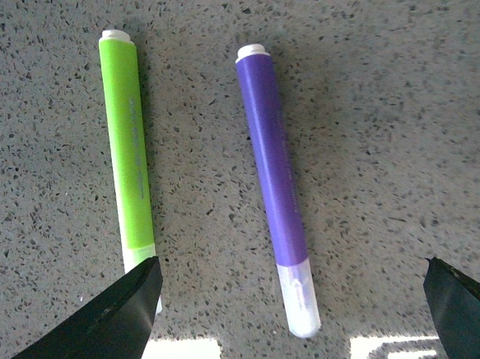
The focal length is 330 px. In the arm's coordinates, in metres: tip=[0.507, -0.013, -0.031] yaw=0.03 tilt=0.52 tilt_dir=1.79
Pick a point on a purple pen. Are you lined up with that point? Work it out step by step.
Purple pen: pixel (254, 66)
Spot straight below the gripper: (288, 249)
Gap right in the picture ≈ -0.017 m
Gap up in the picture ≈ 0.078 m
Picture right, in the arm's axes = (cos(yaw), sin(yaw)) = (cos(0.03), sin(0.03)) = (1.000, 0.030)
Picture up, in the arm's axes = (-sin(yaw), cos(yaw)) = (-0.030, 1.000)
Move = gap right * picture right + gap up * picture up = -0.017 * (1.000, 0.030) + 0.078 * (-0.030, 1.000) = (-0.019, 0.077) m
Target = tip + move = (0.507, -0.013) + (-0.019, 0.077) = (0.488, 0.064) m
Length of the move = sqrt((-0.019)^2 + 0.077^2) = 0.079 m
Lined up (within 0.02 m)? 0.079 >= 0.02, so no
